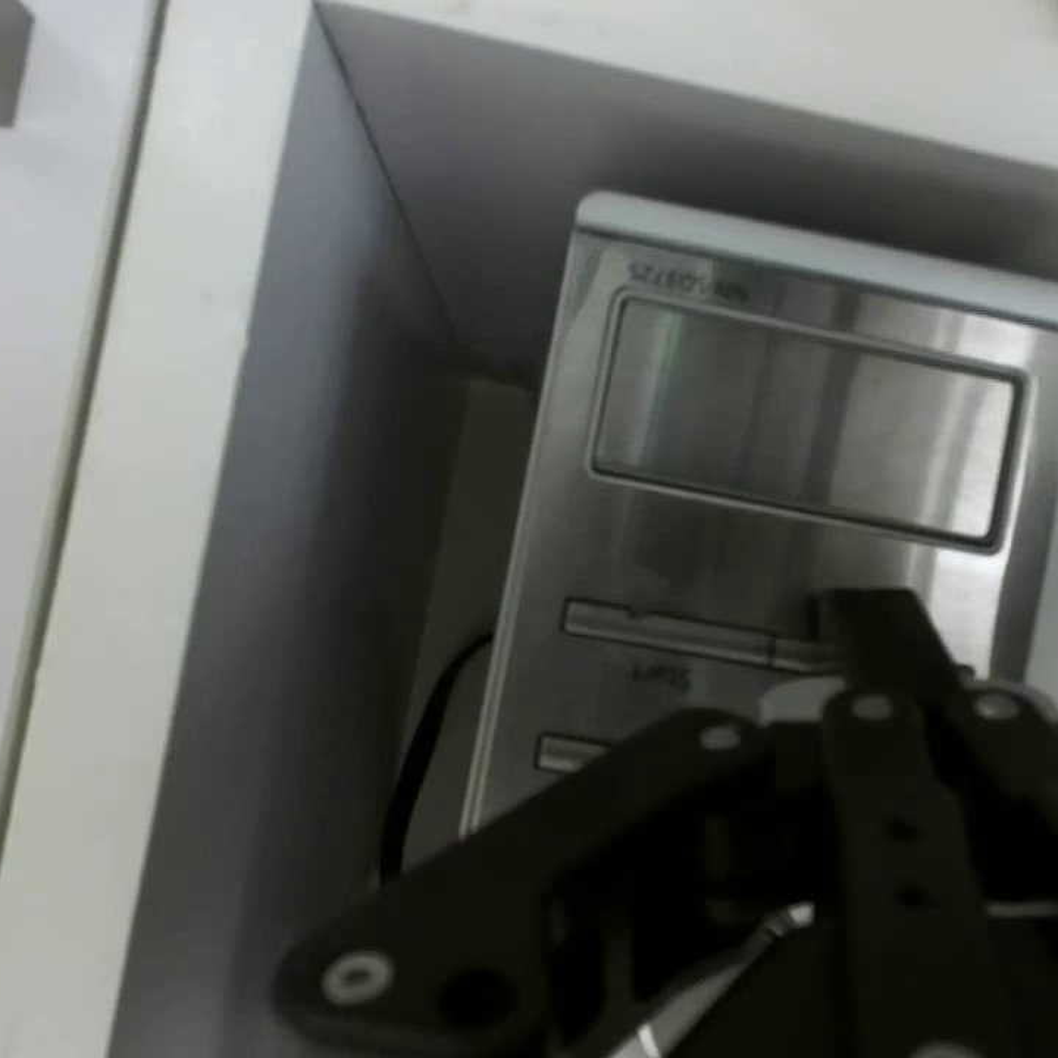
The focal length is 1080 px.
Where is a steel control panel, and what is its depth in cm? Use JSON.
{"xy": [747, 567], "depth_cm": 17.1}
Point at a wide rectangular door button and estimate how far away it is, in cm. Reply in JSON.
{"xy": [805, 418], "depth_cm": 17.1}
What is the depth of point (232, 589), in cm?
17.5
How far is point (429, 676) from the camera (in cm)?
50.5
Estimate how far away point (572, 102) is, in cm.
17.0
